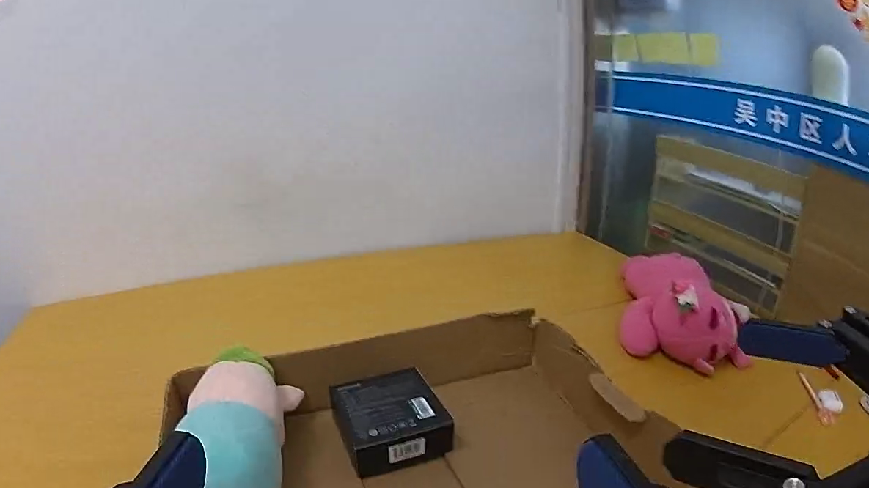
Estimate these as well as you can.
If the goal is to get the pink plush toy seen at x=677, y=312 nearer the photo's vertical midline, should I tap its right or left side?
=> right
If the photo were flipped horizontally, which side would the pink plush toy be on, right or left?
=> left
